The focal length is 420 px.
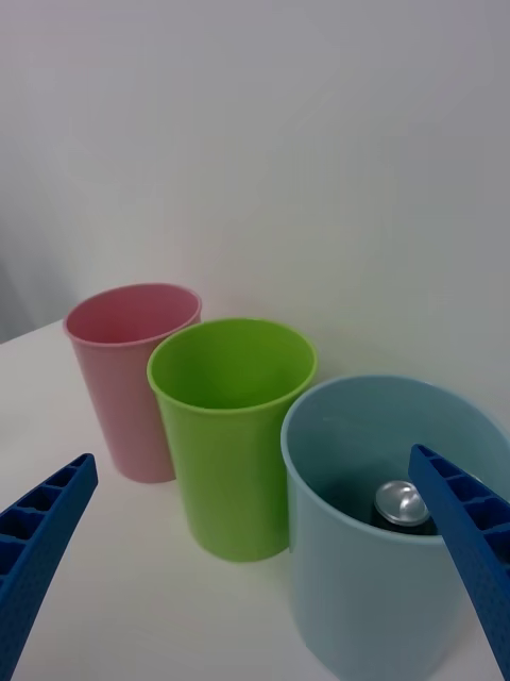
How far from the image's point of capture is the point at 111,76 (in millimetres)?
595

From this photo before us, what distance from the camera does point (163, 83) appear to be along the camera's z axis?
53.9 centimetres

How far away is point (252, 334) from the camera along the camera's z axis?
47.1 centimetres

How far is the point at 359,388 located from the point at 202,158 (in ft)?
1.224

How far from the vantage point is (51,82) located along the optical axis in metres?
0.698

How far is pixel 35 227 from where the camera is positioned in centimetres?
99.6

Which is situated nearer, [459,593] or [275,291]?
[459,593]

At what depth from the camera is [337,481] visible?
1.329 ft

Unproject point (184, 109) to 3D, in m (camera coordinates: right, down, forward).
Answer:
(-0.085, -0.301, 0.533)

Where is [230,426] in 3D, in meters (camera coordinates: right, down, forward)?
(-0.017, 0.069, 0.349)

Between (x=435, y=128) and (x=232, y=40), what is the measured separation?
0.813ft

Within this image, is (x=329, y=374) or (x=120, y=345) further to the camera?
(x=329, y=374)

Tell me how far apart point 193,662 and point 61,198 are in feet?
2.721

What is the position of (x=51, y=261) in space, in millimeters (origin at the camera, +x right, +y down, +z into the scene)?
(-488, -202, 1017)

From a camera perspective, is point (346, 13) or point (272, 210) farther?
point (272, 210)

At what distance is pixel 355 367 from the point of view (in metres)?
0.520

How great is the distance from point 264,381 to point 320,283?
0.137 meters

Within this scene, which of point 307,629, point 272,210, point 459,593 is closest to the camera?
point 459,593

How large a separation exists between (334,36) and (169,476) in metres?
0.530

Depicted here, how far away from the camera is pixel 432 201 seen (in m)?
0.394

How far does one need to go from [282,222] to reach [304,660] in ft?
1.495

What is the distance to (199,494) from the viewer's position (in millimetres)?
415

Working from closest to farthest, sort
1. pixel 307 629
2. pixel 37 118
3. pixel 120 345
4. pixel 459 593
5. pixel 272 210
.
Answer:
pixel 459 593
pixel 307 629
pixel 120 345
pixel 272 210
pixel 37 118
